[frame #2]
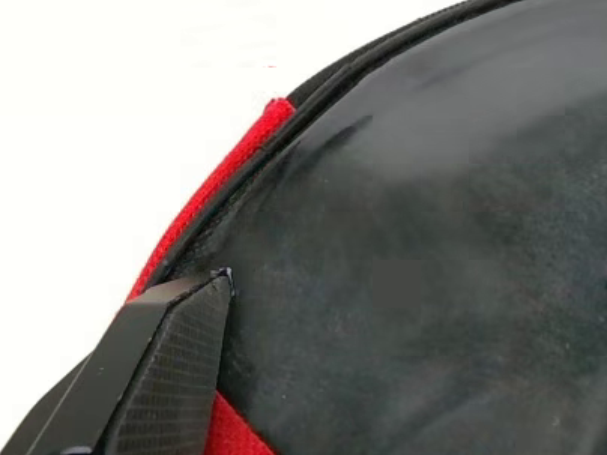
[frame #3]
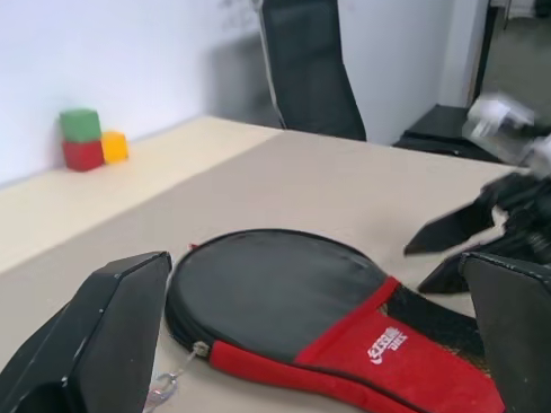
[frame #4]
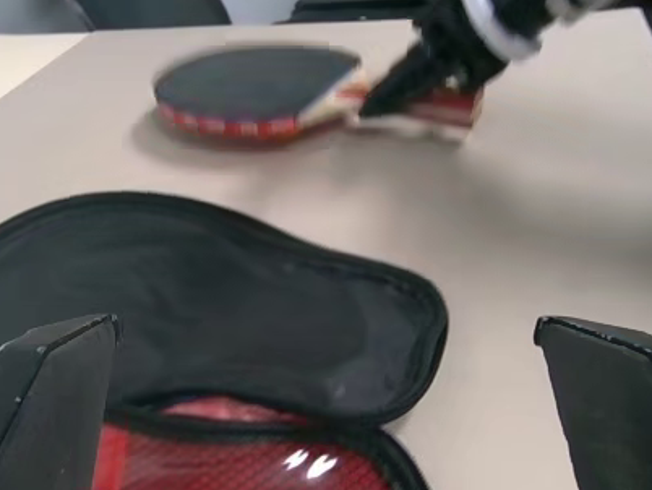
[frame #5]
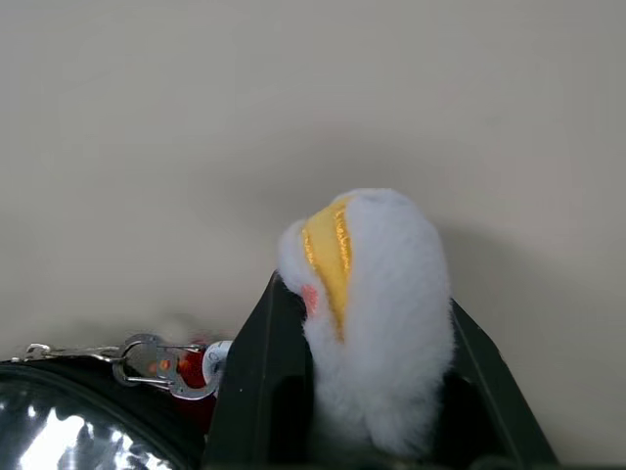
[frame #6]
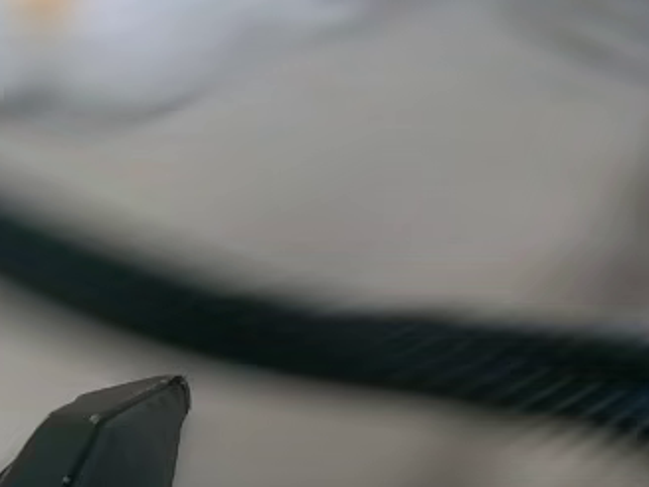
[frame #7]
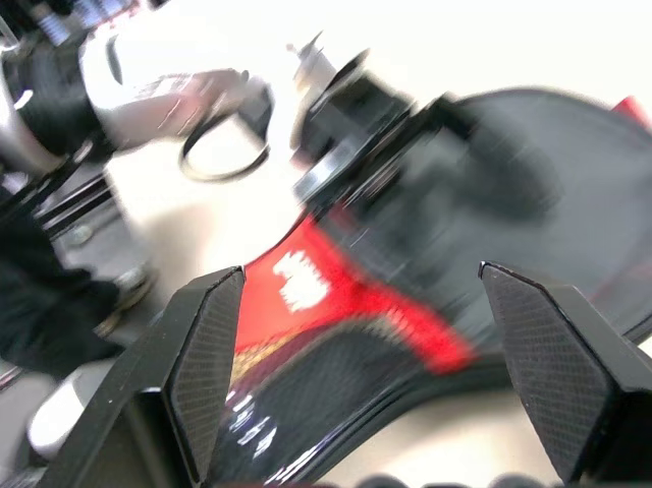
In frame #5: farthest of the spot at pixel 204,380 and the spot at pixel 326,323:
The spot at pixel 204,380.
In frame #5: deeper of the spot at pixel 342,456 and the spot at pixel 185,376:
The spot at pixel 185,376.
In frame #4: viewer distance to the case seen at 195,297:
321 mm.
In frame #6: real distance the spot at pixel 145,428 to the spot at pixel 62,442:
10 mm.
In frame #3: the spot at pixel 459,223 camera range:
346 mm.
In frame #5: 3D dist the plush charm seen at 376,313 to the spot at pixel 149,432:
81 mm.
